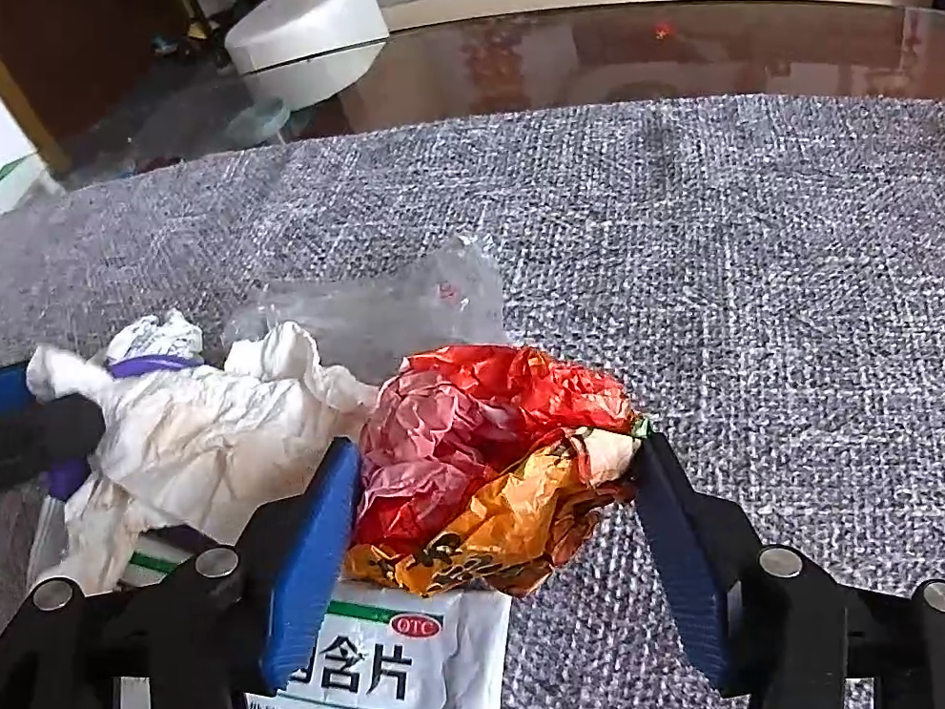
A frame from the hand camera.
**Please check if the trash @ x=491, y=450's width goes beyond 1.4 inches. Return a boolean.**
true

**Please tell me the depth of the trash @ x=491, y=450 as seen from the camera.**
11.0 centimeters

